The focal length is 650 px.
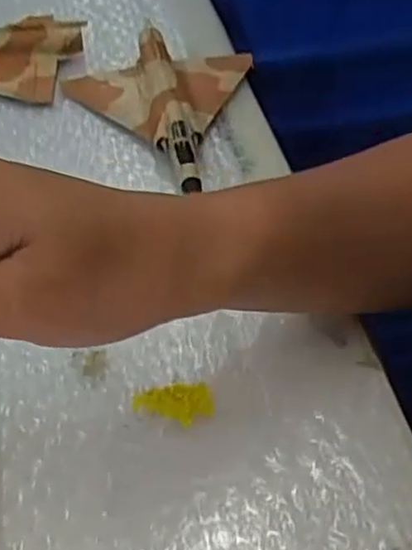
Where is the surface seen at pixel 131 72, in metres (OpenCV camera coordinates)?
(-0.049, -0.128, 0.459)

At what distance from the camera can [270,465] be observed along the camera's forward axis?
9.50 inches

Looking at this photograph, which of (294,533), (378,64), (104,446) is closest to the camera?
(294,533)

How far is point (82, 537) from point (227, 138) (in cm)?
25.8

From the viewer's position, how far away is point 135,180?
0.372 metres

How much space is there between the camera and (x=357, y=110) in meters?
0.599

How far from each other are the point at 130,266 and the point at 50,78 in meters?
0.308

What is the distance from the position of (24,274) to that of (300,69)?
440mm

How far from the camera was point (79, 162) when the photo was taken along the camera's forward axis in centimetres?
39.2

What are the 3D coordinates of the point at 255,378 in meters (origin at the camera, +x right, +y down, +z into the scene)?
(0.021, 0.044, 0.275)

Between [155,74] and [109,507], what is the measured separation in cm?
28.1

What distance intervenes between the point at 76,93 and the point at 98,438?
0.268m

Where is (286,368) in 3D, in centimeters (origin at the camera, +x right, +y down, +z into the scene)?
(3.5, 4.1, 28.0)

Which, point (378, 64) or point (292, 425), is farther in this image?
point (378, 64)

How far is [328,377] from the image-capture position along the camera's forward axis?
27.8 centimetres

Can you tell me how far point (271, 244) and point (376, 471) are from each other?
95 millimetres

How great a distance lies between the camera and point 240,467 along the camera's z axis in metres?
0.241

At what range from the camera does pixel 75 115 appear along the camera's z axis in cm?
42.9

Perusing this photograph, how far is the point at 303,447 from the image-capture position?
0.814 ft

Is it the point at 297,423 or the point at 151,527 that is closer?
the point at 151,527

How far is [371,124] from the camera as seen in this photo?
61.3 cm

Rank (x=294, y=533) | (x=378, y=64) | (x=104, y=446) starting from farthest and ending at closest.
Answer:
(x=378, y=64)
(x=104, y=446)
(x=294, y=533)

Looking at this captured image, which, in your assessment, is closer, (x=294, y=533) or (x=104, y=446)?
(x=294, y=533)
